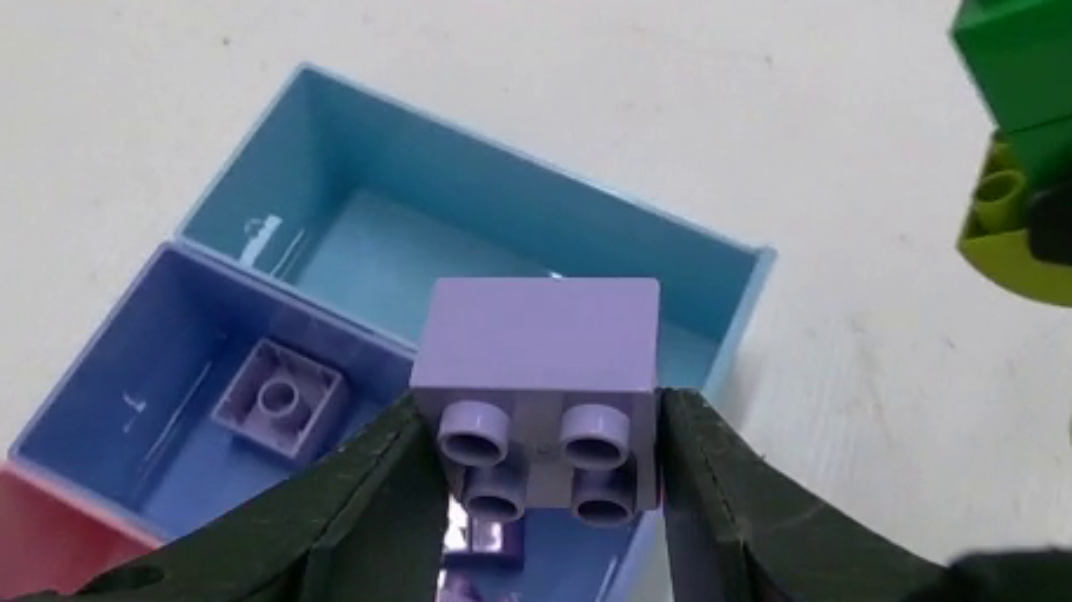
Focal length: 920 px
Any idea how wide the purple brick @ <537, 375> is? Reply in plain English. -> Width-wise, the purple brick @ <537, 375> comes in at 3.1 cm.
